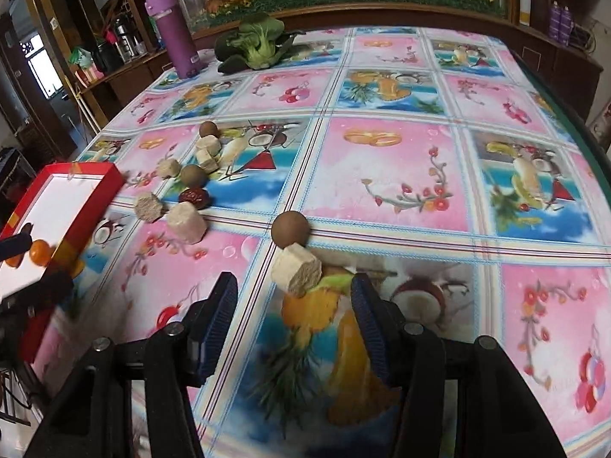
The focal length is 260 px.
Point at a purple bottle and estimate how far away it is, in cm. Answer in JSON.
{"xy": [163, 6], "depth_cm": 36.3}
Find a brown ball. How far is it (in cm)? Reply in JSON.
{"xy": [291, 227], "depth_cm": 15.9}
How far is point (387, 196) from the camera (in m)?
0.183
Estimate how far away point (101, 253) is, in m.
0.205
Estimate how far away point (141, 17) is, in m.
1.042
